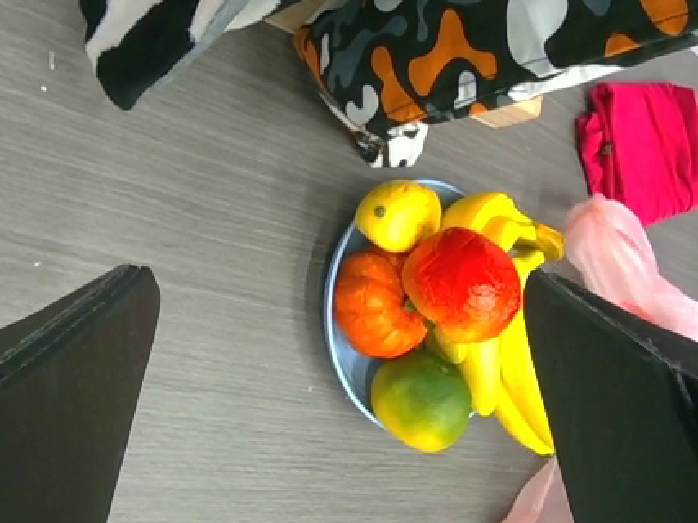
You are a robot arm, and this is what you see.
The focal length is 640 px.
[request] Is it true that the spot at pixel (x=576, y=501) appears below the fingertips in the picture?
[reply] Yes.
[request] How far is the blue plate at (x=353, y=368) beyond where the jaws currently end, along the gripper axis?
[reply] 12.2 cm.
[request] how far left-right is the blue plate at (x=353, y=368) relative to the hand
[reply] Right: 0.5 cm.
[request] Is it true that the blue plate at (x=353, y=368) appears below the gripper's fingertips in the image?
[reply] Yes.
